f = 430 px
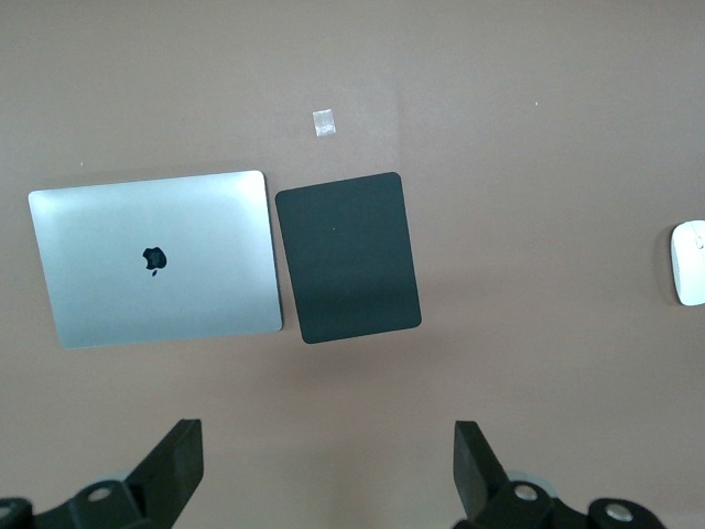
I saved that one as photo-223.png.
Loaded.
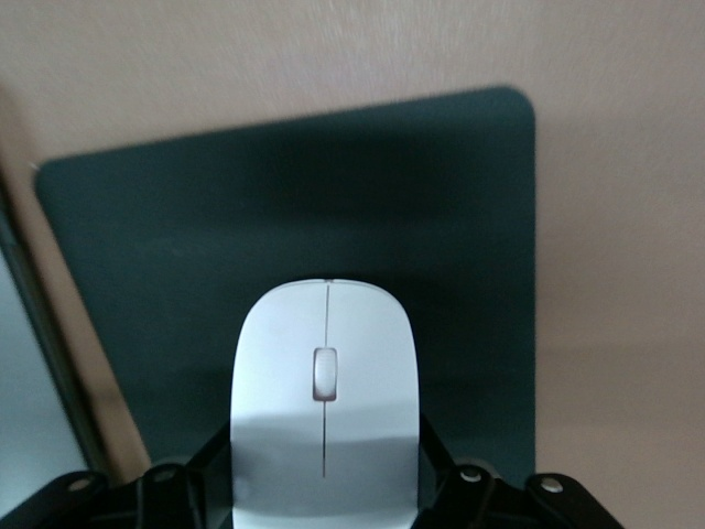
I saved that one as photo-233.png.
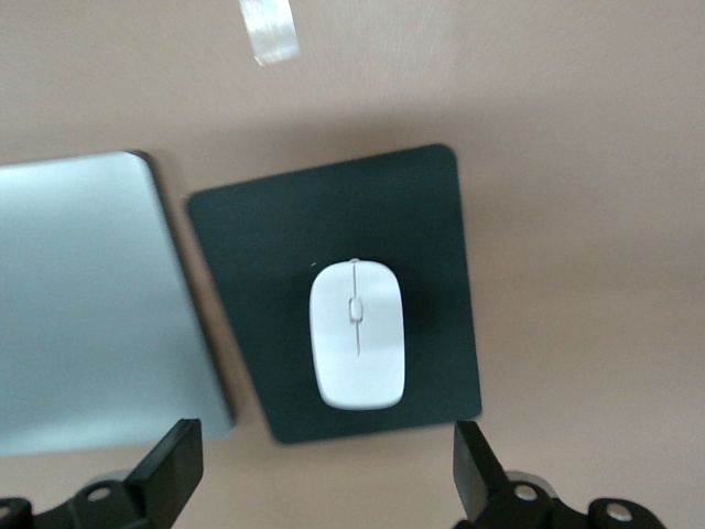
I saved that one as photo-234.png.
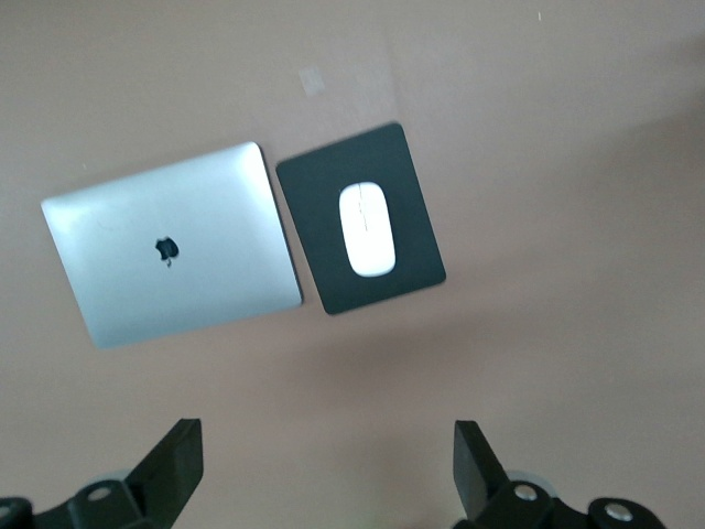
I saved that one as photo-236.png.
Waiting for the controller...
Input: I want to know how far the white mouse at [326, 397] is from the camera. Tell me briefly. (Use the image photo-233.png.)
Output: Depth: 0.132 m.
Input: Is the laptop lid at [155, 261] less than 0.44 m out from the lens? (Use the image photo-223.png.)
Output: no
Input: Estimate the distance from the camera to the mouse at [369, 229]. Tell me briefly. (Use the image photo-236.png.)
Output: Maybe 0.521 m.
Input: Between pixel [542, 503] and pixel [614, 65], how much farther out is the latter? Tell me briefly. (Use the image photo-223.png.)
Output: Something like 0.419 m.
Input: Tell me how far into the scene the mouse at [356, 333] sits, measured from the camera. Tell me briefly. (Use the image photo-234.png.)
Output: Approximately 0.272 m.
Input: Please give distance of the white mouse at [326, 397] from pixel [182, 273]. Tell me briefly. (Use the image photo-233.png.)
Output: I get 0.067 m.
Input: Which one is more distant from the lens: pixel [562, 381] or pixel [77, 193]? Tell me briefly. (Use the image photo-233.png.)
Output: Pixel [562, 381], I'd say.
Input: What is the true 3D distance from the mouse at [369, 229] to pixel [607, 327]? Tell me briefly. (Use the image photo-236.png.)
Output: Just about 0.326 m.
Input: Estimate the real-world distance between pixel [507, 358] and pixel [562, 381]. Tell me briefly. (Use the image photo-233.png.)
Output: It comes to 0.025 m.
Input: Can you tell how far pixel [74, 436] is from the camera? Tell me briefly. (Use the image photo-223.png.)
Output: It's 0.606 m away.
